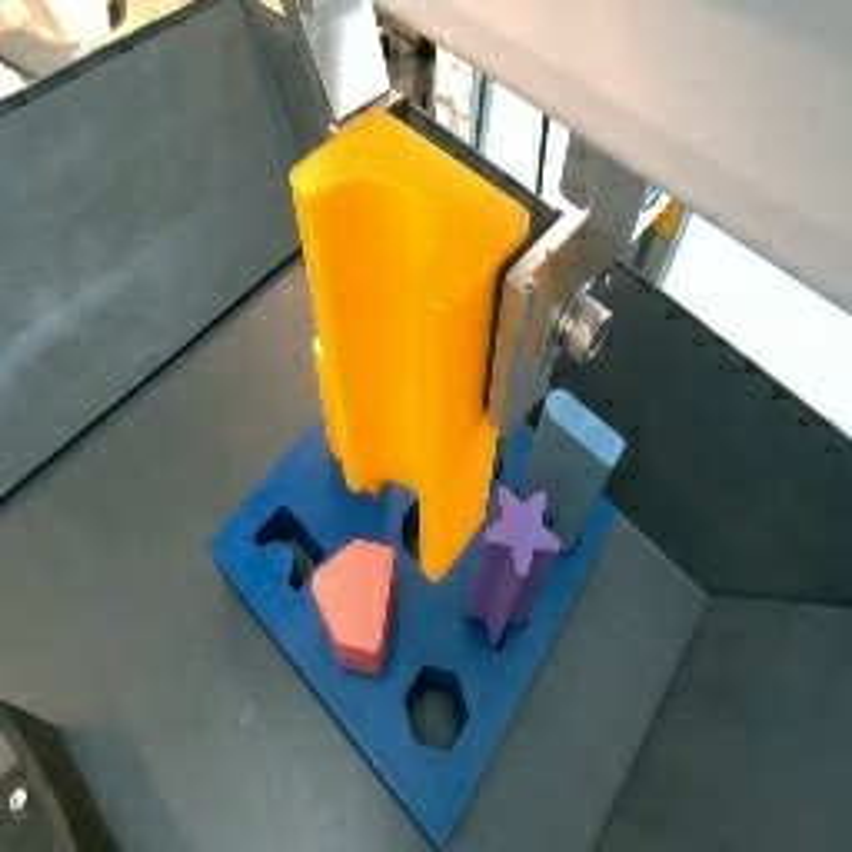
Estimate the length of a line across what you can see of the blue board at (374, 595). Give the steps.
Actual size ≈ 24.0 cm
Endpoints: (229, 519), (530, 677)
Size in the image = √((530 - 229)² + (677 - 519)²) = 340 px
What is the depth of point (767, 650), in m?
0.38
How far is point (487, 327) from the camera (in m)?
0.12
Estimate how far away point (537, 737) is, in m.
0.39
